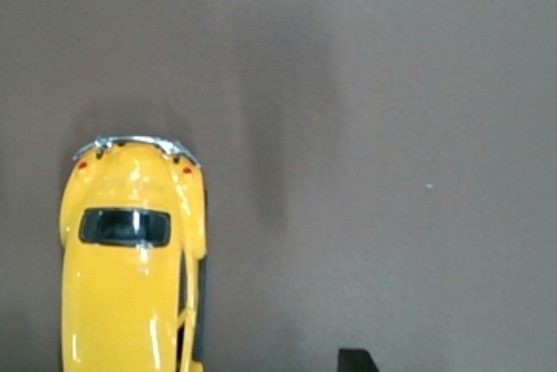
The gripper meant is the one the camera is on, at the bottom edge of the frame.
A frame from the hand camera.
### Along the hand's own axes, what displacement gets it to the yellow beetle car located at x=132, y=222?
Left 1.0cm, up 3.6cm and forward 1.1cm

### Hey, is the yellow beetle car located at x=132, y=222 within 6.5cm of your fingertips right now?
Yep

